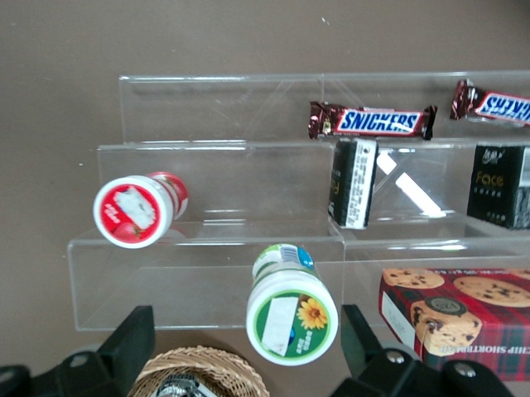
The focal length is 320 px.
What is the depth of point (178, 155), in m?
0.40
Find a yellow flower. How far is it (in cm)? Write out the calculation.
Location: (311, 313)
Endpoints: (305, 301), (318, 329)
Apparent size = sqrt((318 - 305)^2 + (329 - 301)^2) = 31 px
Real size: about 1.8 cm
Distance from the camera = focal length * real size / apparent size = 320 * 1.8 / 31 = 18.6 cm
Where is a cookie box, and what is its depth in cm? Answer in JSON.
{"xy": [450, 313], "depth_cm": 19.8}
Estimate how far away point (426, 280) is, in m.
0.25
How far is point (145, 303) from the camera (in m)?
0.27
